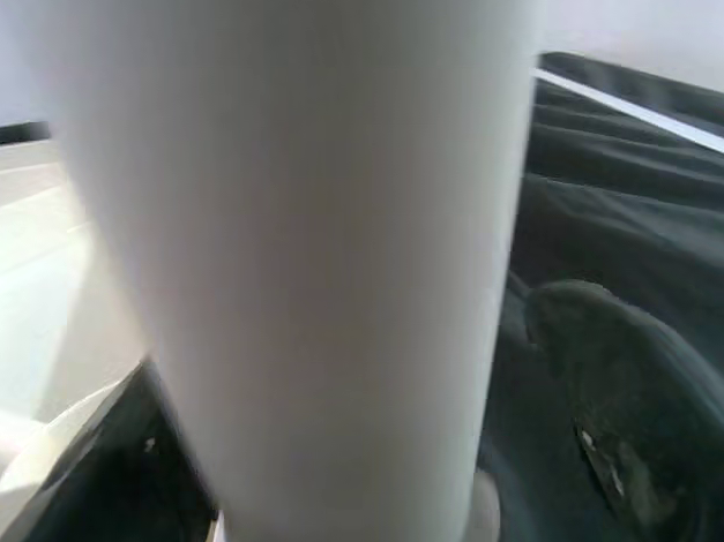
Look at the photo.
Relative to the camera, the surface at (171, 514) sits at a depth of 2.5 in.
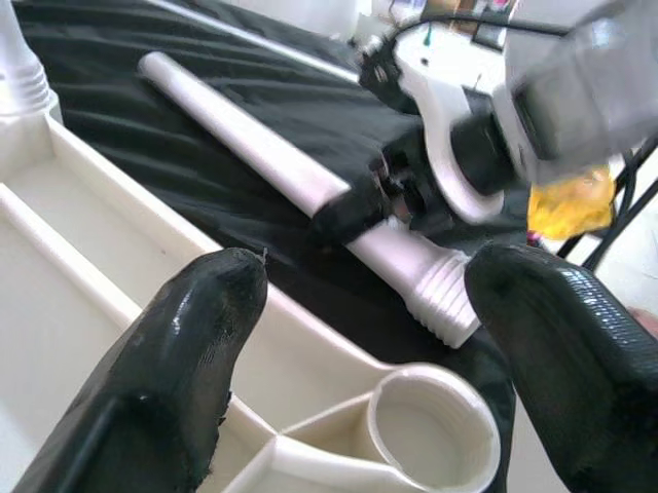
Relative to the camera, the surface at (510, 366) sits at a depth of 3.4 in.
